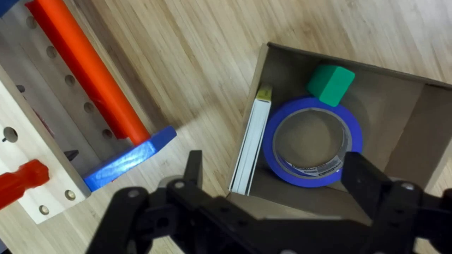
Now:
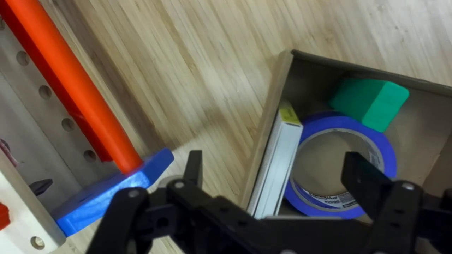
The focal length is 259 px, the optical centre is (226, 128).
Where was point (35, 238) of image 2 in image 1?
[68, 191]
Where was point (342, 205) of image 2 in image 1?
[318, 174]
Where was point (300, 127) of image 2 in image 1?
[269, 102]
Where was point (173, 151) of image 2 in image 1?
[177, 130]
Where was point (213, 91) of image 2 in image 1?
[210, 78]
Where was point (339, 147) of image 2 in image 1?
[316, 124]
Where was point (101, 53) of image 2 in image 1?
[115, 46]
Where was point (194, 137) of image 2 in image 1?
[194, 118]
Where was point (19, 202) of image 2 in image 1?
[56, 163]
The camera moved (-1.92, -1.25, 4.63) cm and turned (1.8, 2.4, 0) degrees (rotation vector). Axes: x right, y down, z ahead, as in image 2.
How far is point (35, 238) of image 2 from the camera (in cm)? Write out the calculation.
In image 1: (68, 191)
Lens distortion: small
Without the rotation = (68, 191) rotated by (-1.8, -2.4, 0) degrees = (51, 202)
Parallax in y = 202 - 238 = -36 px
Pixels from centre = 202 - 128 = 74 px
Depth = (focal length · move down - pixels from centre · move ahead) / parallax = (259 · (-1.25) - 74 · 4.63) / (-36) = (-323.75 - 342.62) / (-36) = -666.37 / (-36) = 18.5 cm
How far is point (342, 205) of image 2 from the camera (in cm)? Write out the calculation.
In image 1: (318, 174)
Lens distortion: small
Without the rotation = (318, 174) rotated by (-1.8, -2.4, 0) degrees = (306, 182)
Parallax in x = 306 - 342 = -36 px
Pixels from centre = 306 - 226 = 80 px
Depth = (focal length · move right - pixels from centre · move ahead) / parallax = (259 · (-1.92) - 80 · 4.63) / (-36) = (-497.28 - 370.4) / (-36) = -867.68 / (-36) = 24.1 cm
